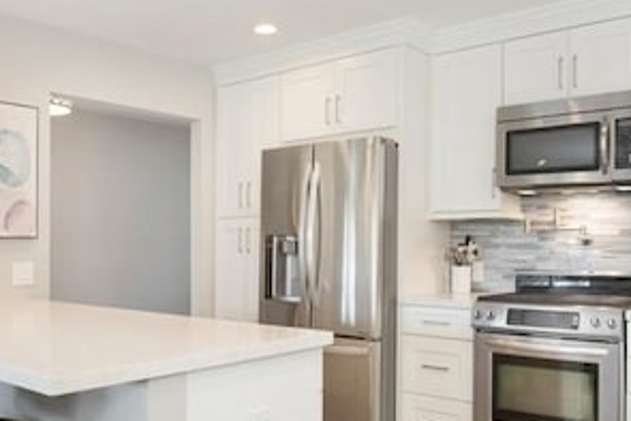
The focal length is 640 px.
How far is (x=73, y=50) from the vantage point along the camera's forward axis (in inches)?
153

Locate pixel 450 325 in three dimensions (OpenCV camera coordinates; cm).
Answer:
(73, 63, 350)

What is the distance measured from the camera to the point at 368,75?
12.7 feet

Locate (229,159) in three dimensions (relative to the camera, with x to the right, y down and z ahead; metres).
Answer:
(-0.61, -0.36, 4.60)

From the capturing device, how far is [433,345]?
356 centimetres

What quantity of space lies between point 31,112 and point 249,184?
4.80ft

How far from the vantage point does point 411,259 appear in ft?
12.4

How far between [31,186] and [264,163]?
138 cm

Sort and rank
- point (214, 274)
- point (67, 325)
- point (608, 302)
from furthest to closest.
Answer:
point (214, 274) → point (608, 302) → point (67, 325)

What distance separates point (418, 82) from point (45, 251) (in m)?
2.40

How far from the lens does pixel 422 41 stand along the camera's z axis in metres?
3.84

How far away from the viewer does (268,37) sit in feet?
13.2

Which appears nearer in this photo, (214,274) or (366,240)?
(366,240)

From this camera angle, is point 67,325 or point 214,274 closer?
point 67,325

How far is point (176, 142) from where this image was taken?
5996mm

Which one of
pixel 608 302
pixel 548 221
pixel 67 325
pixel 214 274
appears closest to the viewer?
pixel 67 325

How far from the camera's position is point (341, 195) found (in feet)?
12.1

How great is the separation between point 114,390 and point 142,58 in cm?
298

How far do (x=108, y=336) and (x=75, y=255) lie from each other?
3.45 meters

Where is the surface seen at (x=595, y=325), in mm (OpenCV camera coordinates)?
(1281, 531, 2972)

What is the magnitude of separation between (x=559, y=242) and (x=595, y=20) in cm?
122

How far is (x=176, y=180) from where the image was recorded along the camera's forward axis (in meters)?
6.03

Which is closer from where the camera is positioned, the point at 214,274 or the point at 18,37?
the point at 18,37
